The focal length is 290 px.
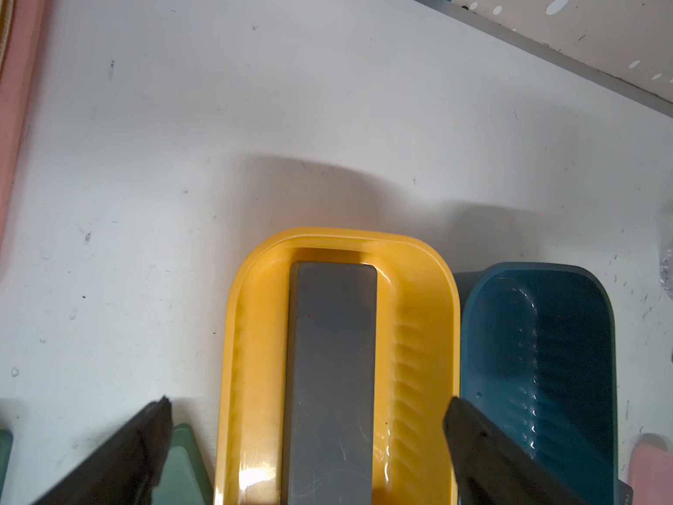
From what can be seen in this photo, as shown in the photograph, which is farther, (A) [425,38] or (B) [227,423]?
(A) [425,38]

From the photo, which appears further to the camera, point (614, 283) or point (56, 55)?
point (614, 283)

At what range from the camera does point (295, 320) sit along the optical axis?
8.07 inches

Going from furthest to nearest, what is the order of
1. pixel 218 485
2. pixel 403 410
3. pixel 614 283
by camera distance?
pixel 614 283, pixel 403 410, pixel 218 485

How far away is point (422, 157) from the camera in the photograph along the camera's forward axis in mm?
295

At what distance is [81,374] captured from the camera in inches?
7.34

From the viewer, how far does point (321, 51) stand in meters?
0.260

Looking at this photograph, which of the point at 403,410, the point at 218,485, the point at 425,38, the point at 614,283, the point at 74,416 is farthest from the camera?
the point at 614,283

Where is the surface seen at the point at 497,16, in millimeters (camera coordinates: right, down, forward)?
(186, -258, 357)

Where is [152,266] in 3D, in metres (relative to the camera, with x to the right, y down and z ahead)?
(-0.137, 0.010, 0.205)

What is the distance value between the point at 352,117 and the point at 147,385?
0.866ft

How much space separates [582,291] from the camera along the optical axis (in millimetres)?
275

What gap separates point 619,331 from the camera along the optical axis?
38.9 centimetres

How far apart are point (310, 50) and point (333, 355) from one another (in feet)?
0.793

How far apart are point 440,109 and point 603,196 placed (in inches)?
9.63

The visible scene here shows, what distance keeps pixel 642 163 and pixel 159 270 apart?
22.77 inches

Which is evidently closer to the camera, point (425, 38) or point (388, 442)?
point (388, 442)

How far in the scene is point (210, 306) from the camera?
218 mm

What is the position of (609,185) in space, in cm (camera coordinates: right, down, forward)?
(33.2, -7.7, 39.3)

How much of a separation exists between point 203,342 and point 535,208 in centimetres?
36.3

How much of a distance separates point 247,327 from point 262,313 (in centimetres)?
1.5

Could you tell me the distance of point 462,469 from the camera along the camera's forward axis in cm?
9.2

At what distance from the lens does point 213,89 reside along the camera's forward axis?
225 millimetres
